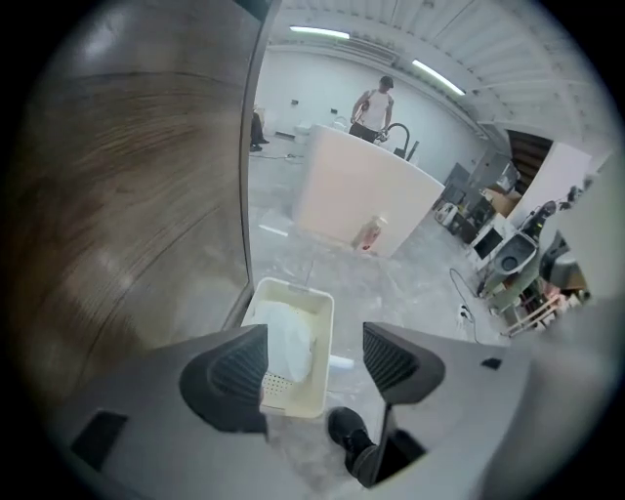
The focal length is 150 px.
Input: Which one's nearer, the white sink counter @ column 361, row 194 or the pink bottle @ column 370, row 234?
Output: The white sink counter is the nearer one.
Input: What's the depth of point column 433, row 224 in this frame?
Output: Looks like 80.4 inches.
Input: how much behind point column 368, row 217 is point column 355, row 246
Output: 5.5 inches, approximately.
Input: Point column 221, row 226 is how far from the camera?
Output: Point column 221, row 226 sits about 7.2 inches away.
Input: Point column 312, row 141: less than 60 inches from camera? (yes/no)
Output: yes
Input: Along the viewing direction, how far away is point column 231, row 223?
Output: It's roughly 8.1 inches from the lens.
